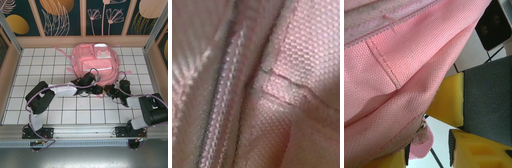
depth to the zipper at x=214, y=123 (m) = 0.080
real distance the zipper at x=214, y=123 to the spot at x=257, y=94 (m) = 0.013
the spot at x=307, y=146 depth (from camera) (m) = 0.079
